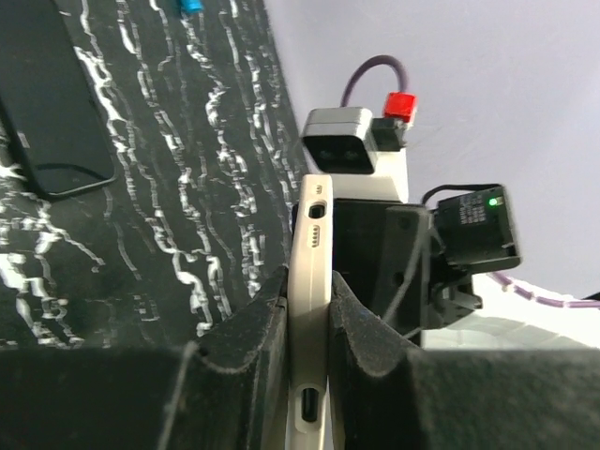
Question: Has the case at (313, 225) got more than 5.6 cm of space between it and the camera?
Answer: Yes

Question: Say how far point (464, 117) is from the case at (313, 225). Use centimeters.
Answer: 60.2 cm

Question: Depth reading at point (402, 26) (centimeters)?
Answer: 63.7 cm

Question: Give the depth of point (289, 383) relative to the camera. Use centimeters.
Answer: 11.1 cm

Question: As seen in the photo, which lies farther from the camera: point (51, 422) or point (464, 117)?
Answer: Point (464, 117)

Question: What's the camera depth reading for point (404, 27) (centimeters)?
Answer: 63.6 cm

